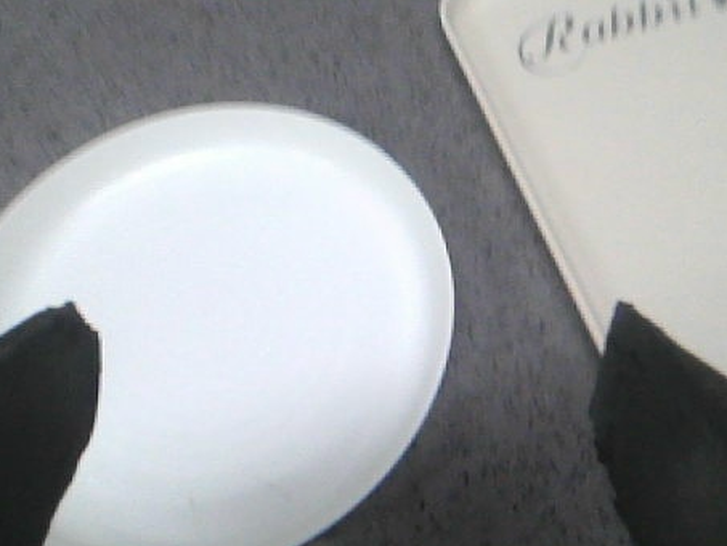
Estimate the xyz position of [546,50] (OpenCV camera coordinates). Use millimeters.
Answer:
(80, -98, 340)

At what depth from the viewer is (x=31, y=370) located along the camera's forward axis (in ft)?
0.305

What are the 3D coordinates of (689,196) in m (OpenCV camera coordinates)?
(0.123, -0.029, 0.299)

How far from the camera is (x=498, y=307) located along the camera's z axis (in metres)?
0.291

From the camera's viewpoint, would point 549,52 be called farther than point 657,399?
Yes

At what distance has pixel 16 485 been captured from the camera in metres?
0.091

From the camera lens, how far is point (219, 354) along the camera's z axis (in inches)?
11.58

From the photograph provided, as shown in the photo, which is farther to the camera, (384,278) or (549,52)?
(549,52)

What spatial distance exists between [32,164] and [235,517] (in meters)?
0.189

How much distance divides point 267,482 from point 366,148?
129 millimetres

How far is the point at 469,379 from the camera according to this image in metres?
0.279

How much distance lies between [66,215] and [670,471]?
0.930ft

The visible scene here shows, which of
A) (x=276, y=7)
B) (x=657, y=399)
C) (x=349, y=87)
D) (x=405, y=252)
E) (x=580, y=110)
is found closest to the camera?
(x=657, y=399)

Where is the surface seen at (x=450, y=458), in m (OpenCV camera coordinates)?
(0.028, 0.060, 0.267)

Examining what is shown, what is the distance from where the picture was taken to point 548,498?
0.258 m

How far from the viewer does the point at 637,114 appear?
32.0 centimetres

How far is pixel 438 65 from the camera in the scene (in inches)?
13.71

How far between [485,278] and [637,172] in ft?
0.244

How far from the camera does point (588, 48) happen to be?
337mm

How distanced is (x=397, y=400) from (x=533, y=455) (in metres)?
0.047

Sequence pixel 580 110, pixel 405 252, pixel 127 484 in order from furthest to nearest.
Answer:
1. pixel 580 110
2. pixel 405 252
3. pixel 127 484

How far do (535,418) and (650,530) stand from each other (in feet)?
0.581

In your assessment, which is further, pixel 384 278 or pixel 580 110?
pixel 580 110
